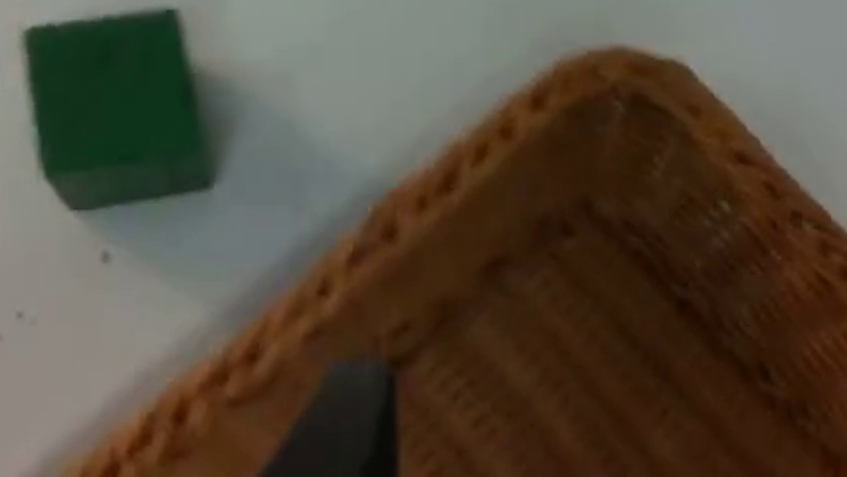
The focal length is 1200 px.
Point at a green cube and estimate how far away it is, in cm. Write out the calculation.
Pixel: (117, 105)
Edge pixels: (106, 17), (132, 201)
Apparent size = √((132 − 106)² + (201 − 17)²) = 186 px
True size ≈ 6.3 cm
Distance = focal length × true size / apparent size = 1200 × 6.3 / 186 = 40.6 cm
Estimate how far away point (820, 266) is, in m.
0.372
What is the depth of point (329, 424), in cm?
9.9
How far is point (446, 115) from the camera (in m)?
0.440
